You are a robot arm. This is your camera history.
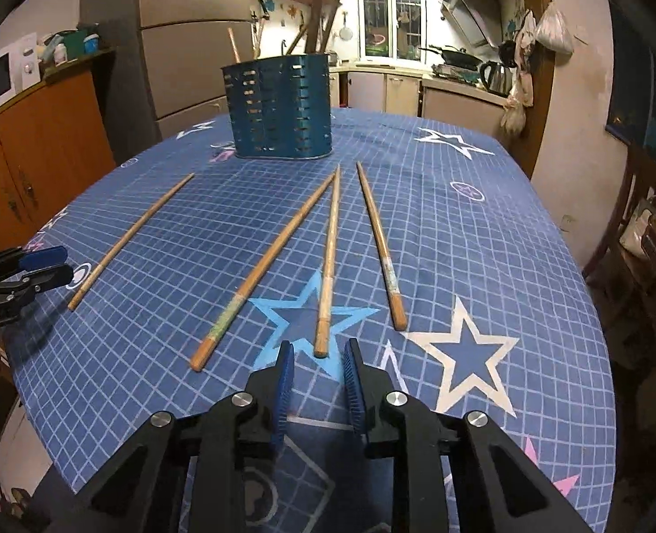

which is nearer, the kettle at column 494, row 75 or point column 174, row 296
Point column 174, row 296, I think.
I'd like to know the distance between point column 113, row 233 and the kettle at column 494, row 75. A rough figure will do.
Best guess: 1.74 m.
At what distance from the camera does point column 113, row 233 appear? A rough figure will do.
Point column 113, row 233 sits about 0.24 m away.
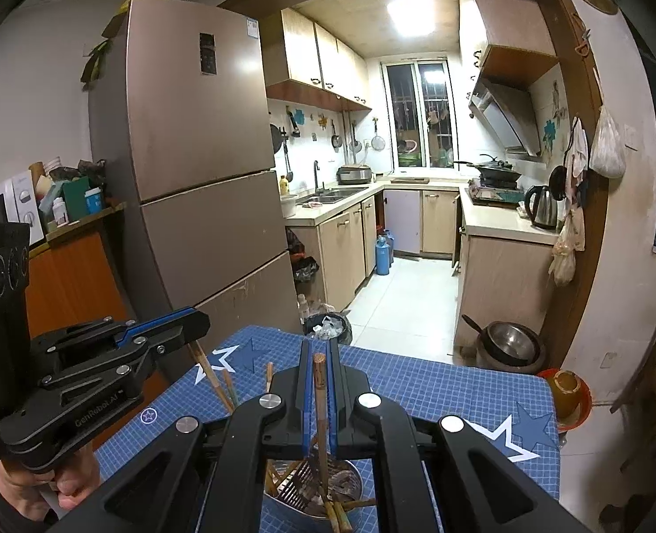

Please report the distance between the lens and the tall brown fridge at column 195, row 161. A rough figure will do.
0.70 m.
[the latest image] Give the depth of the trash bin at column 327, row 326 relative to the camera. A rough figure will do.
That's 1.51 m.
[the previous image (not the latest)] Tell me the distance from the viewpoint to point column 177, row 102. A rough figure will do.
0.70 m.
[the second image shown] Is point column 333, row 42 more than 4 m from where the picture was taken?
No
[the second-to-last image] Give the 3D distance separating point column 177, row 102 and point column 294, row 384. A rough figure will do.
Roughly 0.99 m.
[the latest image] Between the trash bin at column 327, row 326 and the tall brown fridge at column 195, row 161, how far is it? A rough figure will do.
That's roughly 1.11 m.
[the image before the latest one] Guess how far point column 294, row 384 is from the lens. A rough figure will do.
Roughly 0.12 m.
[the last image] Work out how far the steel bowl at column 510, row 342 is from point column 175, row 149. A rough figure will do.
Somewhere around 1.60 m.
